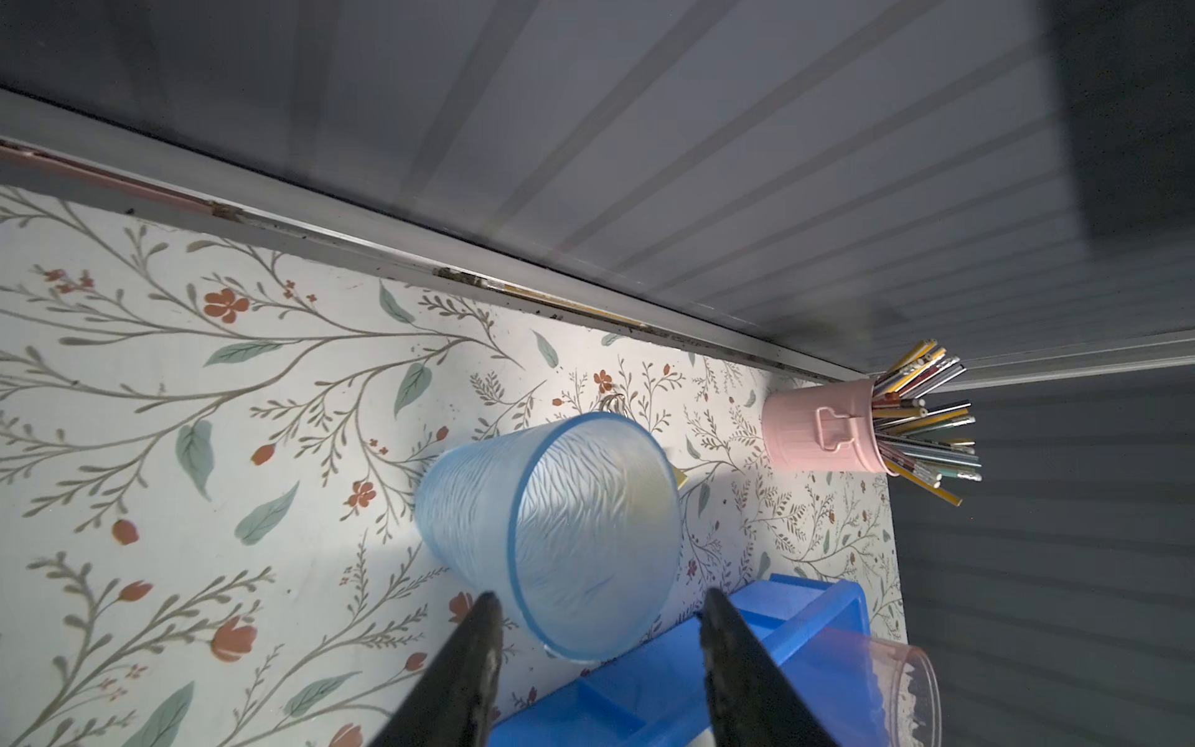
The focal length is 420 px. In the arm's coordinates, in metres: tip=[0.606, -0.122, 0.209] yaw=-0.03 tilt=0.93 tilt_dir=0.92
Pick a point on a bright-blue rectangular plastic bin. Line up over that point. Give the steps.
Bright-blue rectangular plastic bin: pixel (615, 705)
Where the gripper would land: (488, 578)
Error right in the image ≈ 0.123 m
Error up in the image ≈ -0.091 m
Image right, in the arm's axes = (cos(yaw), sin(yaw)) = (cos(-0.03), sin(-0.03)) = (1.000, -0.030)
Image up, in the arm's axes = (-sin(yaw), cos(yaw)) = (0.030, 1.000)
Move = error right · image right + error up · image up = 0.123 · (1.000, -0.030) + (-0.091) · (0.030, 1.000) = (0.120, -0.095) m
Target = tip + move = (0.606, -0.122) + (0.120, -0.095) = (0.726, -0.217) m
Distance to move = √(0.120² + (-0.095)²) = 0.153 m
Lined up before moving (within 0.02 m)? 0.153 ≥ 0.02, so no
